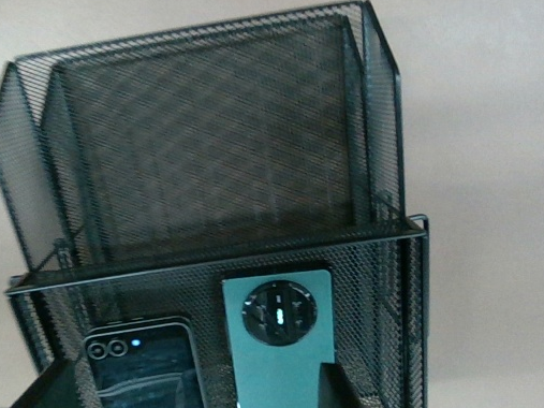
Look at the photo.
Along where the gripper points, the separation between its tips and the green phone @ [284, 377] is 11.0 centimeters.
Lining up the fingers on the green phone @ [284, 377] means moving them 5.0 centimeters right and 5.8 centimeters down.
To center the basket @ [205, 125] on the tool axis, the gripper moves 0.7 centimeters left and 12.0 centimeters up.
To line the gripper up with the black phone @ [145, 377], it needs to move 4.4 centimeters left.
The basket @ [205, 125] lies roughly 24.3 centimeters from the fingertips.
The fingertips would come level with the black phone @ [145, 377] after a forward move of 10.9 centimeters.
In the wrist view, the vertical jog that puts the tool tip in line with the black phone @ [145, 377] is 5.8 centimeters down.
